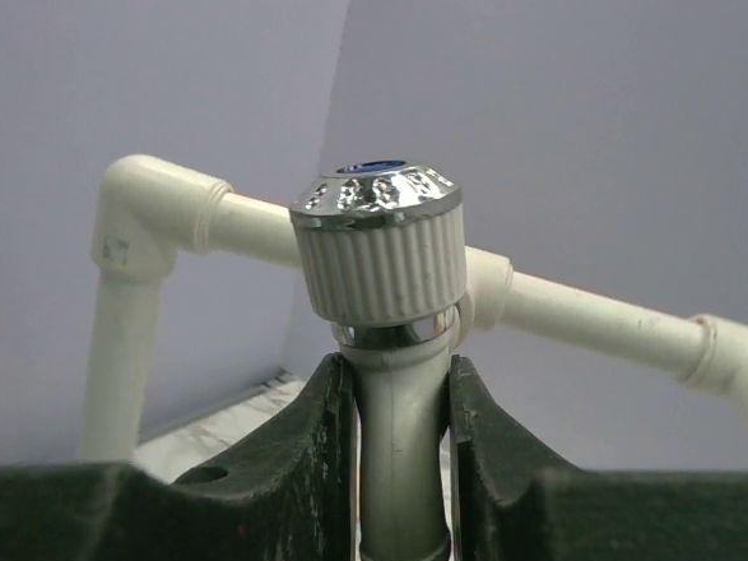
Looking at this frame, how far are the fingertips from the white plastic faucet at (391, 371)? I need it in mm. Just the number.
24
